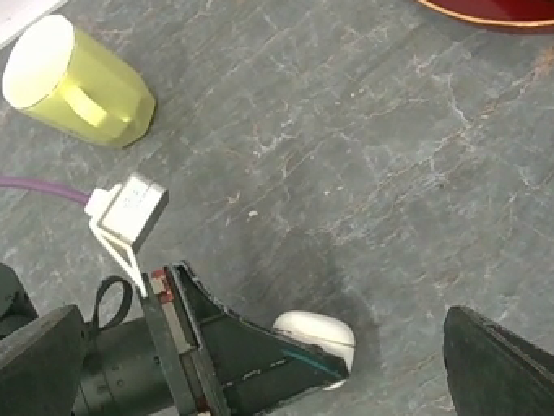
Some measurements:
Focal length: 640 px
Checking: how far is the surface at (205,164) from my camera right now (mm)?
536
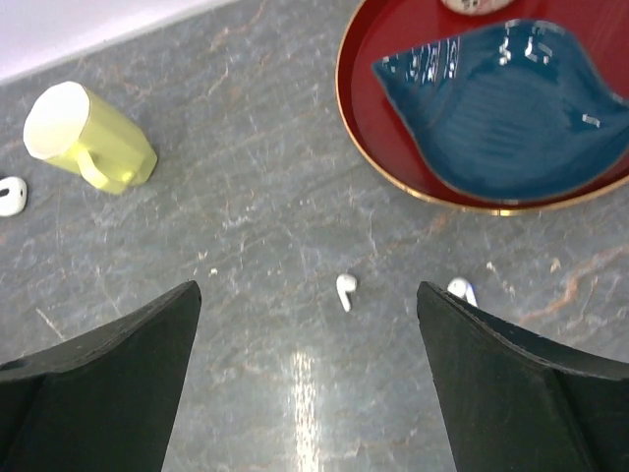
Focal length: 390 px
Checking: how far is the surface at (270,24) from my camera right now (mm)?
461
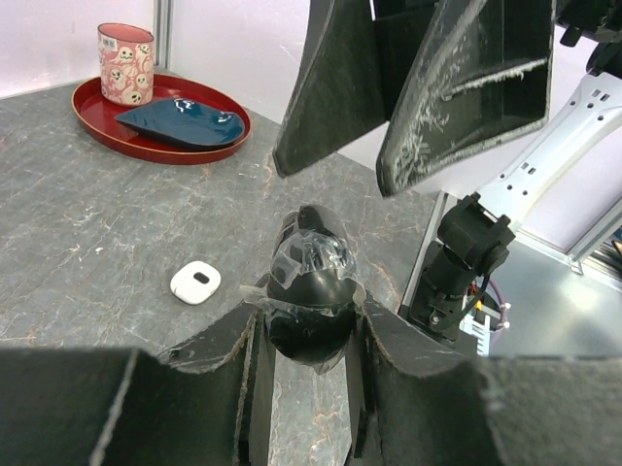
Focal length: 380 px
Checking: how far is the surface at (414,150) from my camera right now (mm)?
122
